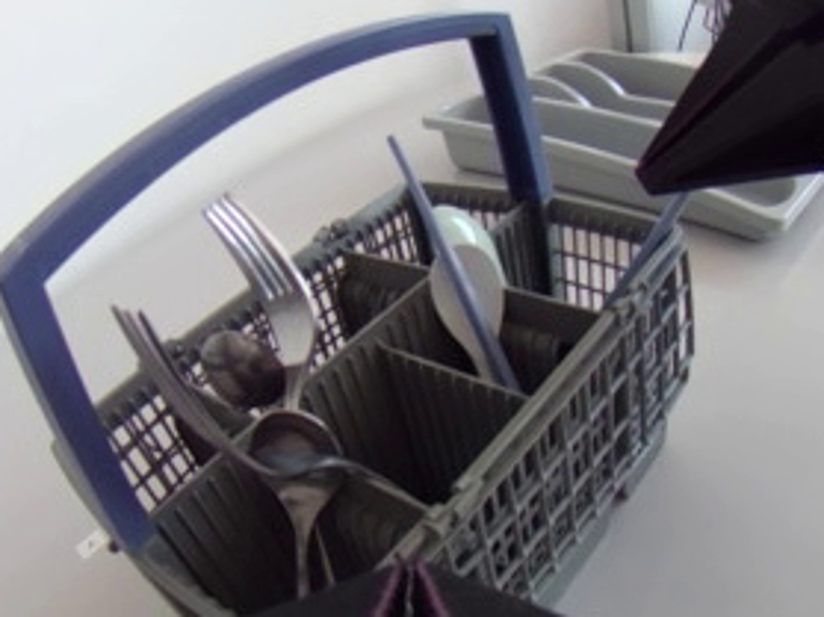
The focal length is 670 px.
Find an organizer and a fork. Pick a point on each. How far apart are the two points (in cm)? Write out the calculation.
Organizer: at (509, 464), depth: about 17.9 cm
Fork: at (252, 246), depth: about 20.1 cm
Gap across the image: about 10.0 cm
Depth gap = 20.1 - 17.9 = 2.2 cm
Total distance = sqrt(gap across the image^2 + depth gap^2) = sqrt(10.0^2 + 2.2^2) = 10.2 cm
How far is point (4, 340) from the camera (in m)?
0.60
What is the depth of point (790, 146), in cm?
17.4
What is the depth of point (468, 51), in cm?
97.5
